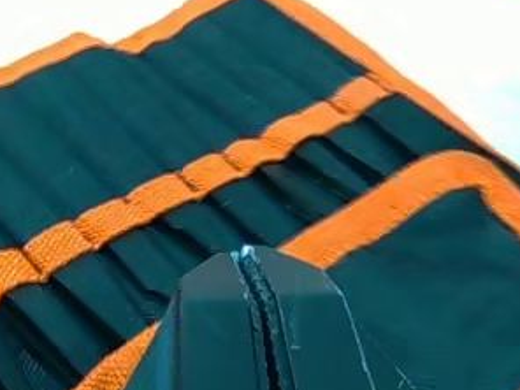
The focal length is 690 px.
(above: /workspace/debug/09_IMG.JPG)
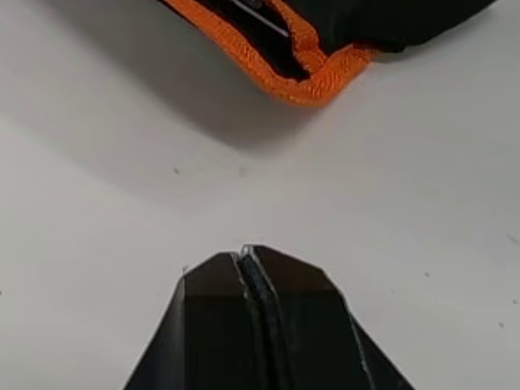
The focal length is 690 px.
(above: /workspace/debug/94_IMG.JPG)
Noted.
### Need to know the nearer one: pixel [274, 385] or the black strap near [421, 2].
Pixel [274, 385]

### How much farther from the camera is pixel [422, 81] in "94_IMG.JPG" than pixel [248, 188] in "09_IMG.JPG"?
1.5 inches

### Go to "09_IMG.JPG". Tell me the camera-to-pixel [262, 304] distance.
2.9 inches

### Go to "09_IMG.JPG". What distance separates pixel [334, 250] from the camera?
6.5 inches

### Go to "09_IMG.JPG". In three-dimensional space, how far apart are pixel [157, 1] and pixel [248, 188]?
4.0 inches

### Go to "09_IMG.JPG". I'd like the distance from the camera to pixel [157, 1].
9.7 inches

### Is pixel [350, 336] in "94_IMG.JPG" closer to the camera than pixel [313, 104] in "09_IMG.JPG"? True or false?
True

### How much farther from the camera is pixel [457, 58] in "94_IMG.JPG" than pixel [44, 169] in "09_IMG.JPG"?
2.2 inches

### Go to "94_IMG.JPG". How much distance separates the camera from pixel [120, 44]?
8.3 inches

